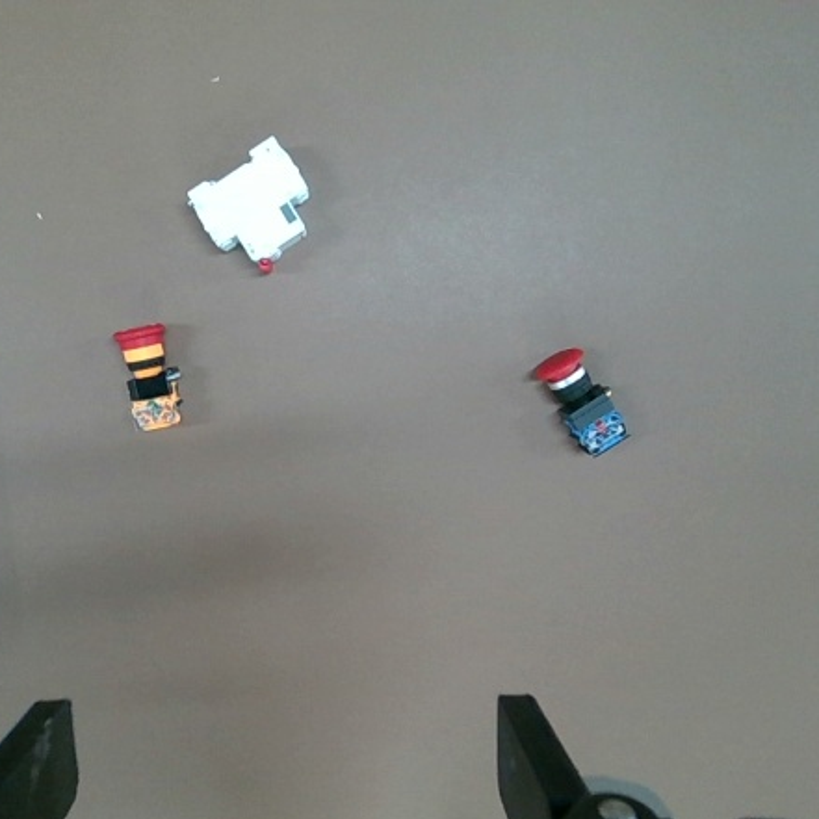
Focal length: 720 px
axial distance tip to the red-capped button @ x=558, y=366 (inches) = 14.8
left or right the red-capped button @ x=558, y=366 = right
